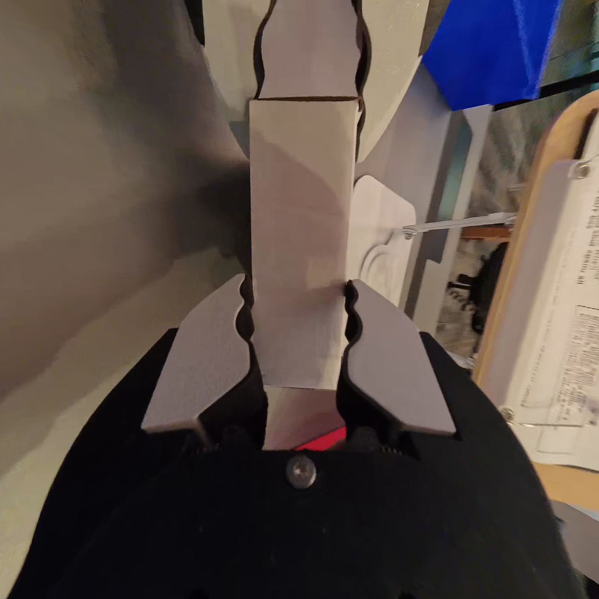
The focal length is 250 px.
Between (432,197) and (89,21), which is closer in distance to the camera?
(89,21)

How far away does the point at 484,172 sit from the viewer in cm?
256.3

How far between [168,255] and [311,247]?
0.354 ft

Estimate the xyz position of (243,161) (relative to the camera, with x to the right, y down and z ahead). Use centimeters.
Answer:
(-4.4, -10.8, 19.7)

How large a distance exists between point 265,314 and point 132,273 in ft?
0.316

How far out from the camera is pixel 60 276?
14.2 centimetres

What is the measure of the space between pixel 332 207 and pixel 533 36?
0.481 metres

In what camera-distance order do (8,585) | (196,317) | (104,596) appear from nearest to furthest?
1. (104,596)
2. (196,317)
3. (8,585)

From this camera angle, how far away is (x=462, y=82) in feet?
1.113

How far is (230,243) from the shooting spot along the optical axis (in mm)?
204

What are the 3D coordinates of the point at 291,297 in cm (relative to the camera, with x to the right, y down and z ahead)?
(-0.4, -0.1, 13.7)

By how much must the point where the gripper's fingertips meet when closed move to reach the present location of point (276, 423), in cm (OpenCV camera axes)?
(-2.6, 15.0, 14.0)

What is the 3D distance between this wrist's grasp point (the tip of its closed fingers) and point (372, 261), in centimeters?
21.2

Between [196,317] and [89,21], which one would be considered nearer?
[196,317]

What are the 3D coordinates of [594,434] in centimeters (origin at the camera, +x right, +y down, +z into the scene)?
(25.3, 11.6, 21.6)

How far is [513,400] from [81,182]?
1.091 feet

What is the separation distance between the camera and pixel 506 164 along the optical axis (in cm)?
301.3

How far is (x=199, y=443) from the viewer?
0.062 m

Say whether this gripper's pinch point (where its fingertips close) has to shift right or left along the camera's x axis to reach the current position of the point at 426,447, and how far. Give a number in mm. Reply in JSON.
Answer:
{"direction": "right", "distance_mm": 29}

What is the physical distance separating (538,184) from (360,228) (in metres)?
0.158

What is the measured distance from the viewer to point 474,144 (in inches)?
19.53

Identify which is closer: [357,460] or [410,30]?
[357,460]

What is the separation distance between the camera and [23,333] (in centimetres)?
13.6

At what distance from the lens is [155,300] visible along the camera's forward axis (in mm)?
176

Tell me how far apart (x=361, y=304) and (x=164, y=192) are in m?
0.150

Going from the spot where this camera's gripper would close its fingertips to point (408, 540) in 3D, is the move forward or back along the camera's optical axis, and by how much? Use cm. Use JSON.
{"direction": "back", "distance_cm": 10.2}

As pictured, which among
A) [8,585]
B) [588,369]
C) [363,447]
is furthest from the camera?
[588,369]
